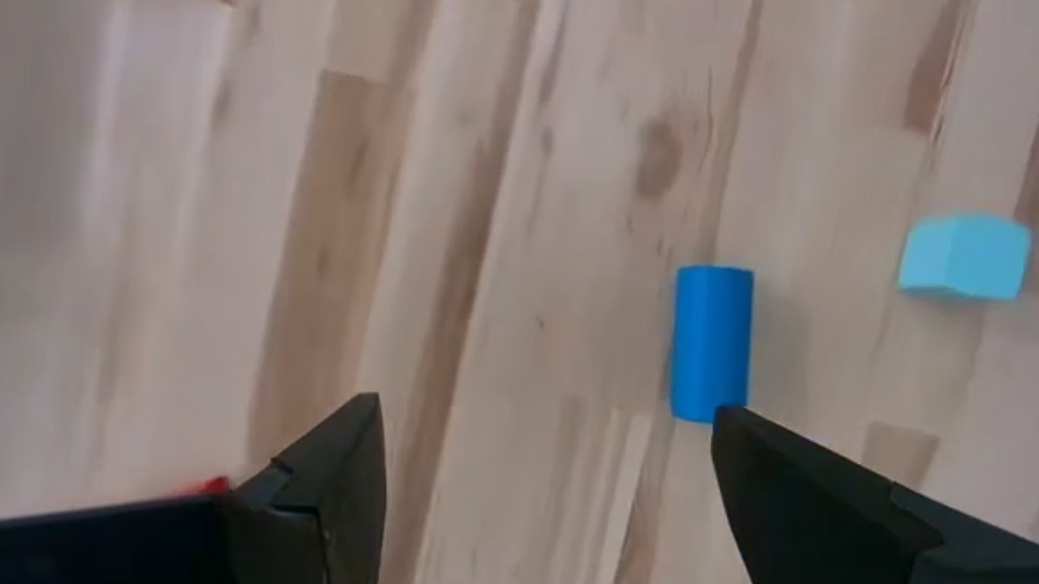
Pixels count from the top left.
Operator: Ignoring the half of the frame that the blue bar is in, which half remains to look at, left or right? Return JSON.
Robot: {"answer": "left"}
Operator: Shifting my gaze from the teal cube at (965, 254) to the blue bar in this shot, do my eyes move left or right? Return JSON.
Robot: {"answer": "left"}
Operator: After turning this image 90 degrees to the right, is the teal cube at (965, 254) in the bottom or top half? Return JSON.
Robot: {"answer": "bottom"}
